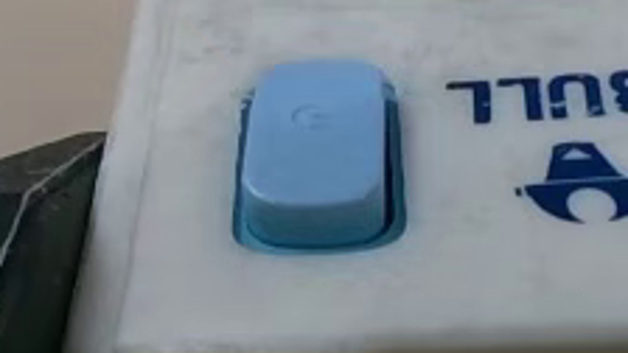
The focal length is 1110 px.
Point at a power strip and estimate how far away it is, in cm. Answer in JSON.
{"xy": [461, 259], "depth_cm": 7.7}
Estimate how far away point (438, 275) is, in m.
0.076
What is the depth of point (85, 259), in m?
0.080
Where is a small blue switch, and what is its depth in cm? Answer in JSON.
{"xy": [318, 119], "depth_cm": 8.3}
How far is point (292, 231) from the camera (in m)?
0.077
